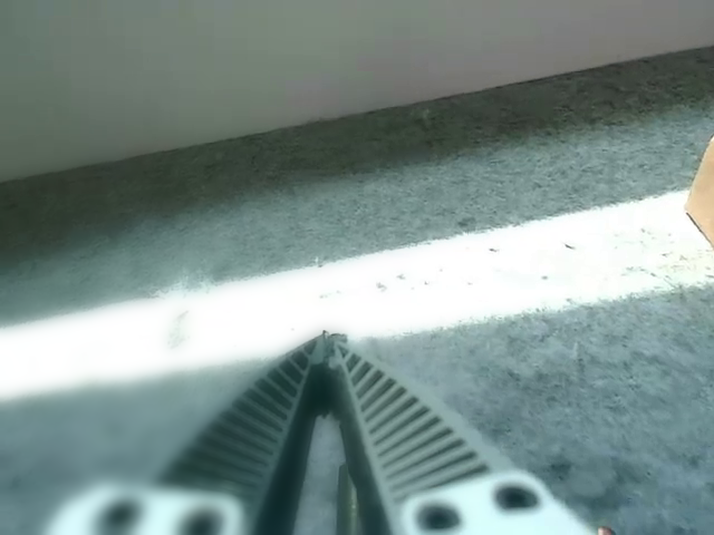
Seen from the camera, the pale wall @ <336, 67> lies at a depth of 420 mm.
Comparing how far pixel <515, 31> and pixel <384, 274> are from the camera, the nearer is pixel <384, 274>.
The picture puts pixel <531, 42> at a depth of 435 mm.
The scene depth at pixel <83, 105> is 407 mm.
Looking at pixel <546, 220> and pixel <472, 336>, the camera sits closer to pixel <472, 336>.
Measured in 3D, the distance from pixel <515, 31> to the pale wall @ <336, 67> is 155 mm.
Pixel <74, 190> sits 412 mm from the camera.
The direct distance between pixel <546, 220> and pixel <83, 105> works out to 365 mm.
